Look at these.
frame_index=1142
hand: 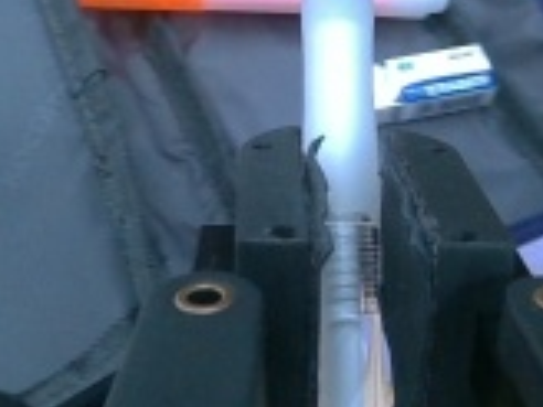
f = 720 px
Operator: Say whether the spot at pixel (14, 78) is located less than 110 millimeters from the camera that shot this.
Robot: No
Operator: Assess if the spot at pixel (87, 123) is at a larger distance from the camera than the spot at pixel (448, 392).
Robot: Yes
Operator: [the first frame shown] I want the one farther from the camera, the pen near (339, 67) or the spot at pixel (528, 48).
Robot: The spot at pixel (528, 48)
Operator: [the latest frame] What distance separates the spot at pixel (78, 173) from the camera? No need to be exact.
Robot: About 181 millimeters
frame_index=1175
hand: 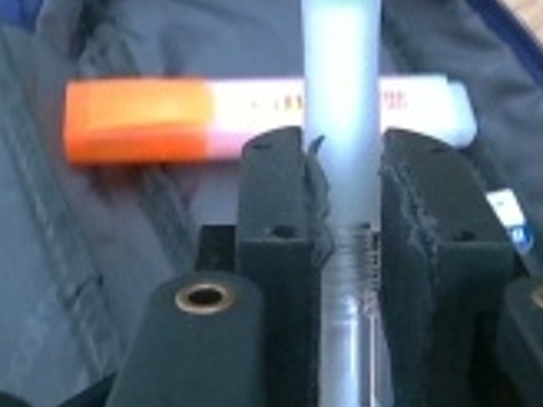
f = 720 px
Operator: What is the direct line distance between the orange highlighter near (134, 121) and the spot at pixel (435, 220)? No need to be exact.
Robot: About 132 millimeters
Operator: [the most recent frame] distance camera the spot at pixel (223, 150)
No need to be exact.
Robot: About 208 millimeters
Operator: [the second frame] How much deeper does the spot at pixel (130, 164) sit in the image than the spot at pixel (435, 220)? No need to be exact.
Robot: About 129 millimeters
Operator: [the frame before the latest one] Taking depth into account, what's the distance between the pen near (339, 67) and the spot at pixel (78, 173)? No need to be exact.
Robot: About 99 millimeters
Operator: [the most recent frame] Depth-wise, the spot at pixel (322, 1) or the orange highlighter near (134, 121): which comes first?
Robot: The spot at pixel (322, 1)
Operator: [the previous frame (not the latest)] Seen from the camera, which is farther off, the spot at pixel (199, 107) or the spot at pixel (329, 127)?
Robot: The spot at pixel (199, 107)
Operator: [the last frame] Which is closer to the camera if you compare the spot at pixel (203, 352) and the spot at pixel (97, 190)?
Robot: The spot at pixel (203, 352)
